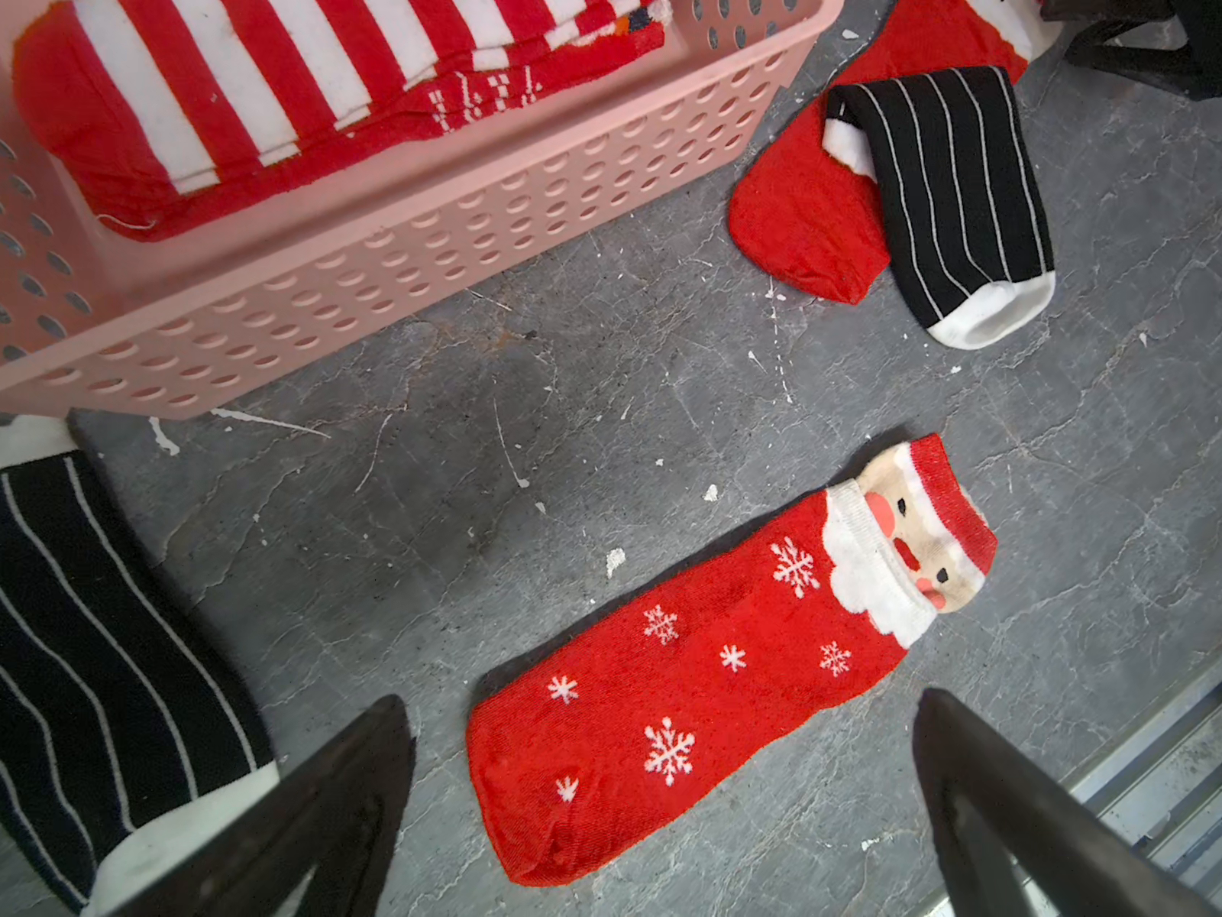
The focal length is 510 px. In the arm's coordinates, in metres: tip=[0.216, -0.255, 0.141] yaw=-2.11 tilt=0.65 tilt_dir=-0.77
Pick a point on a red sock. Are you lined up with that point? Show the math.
Red sock: pixel (615, 733)
Where the gripper would land if lowered vertically: (613, 616)
Offset right in the picture: about 0.001 m
Offset up in the picture: about -0.043 m
Picture right, in the arm's axes = (cos(yaw), sin(yaw)) = (cos(-2.11), sin(-2.11)) = (-0.513, -0.858)
Picture up, in the arm's axes = (-sin(yaw), cos(yaw)) = (0.858, -0.513)
Move = offset right * picture right + offset up * picture up = 0.001 * (-0.513, -0.858) + (-0.043) * (0.858, -0.513) = (-0.037, 0.021) m
Target = tip + move = (0.216, -0.255) + (-0.037, 0.021) = (0.179, -0.234) m
Distance to move = sqrt((-0.037)^2 + 0.021^2) = 0.043 m
Lined up (within 0.02 m)? 0.043 >= 0.02, so no
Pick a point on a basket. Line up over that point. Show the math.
Basket: pixel (208, 291)
Where the gripper would land if lowered vertically: (613, 616)
Offset right in the picture: about -0.112 m
Offset up in the picture: about 0.092 m
Picture right, in the arm's axes = (cos(yaw), sin(yaw)) = (cos(-2.11), sin(-2.11)) = (-0.513, -0.858)
Picture up, in the arm's axes = (-sin(yaw), cos(yaw)) = (0.858, -0.513)
Move = offset right * picture right + offset up * picture up = -0.112 * (-0.513, -0.858) + 0.092 * (0.858, -0.513) = (0.136, 0.049) m
Target = tip + move = (0.216, -0.255) + (0.136, 0.049) = (0.352, -0.206) m
Distance to move = sqrt(0.136^2 + 0.049^2) = 0.145 m
Already lined up (within 0.02 m)? 0.145 >= 0.02, so no
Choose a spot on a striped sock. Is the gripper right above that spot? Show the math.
Striped sock: pixel (96, 720)
Where the gripper would land if lowered vertically: (613, 616)
Offset right in the picture: about -0.183 m
Offset up in the picture: about -0.028 m
Picture right, in the arm's axes = (cos(yaw), sin(yaw)) = (cos(-2.11), sin(-2.11)) = (-0.513, -0.858)
Picture up, in the arm's axes = (-sin(yaw), cos(yaw)) = (0.858, -0.513)
Move = offset right * picture right + offset up * picture up = -0.183 * (-0.513, -0.858) + (-0.028) * (0.858, -0.513) = (0.070, 0.171) m
Target = tip + move = (0.216, -0.255) + (0.070, 0.171) = (0.286, -0.084) m
Distance to move = sqrt(0.070^2 + 0.171^2) = 0.185 m
Lined up (within 0.02 m)? 0.185 >= 0.02, so no
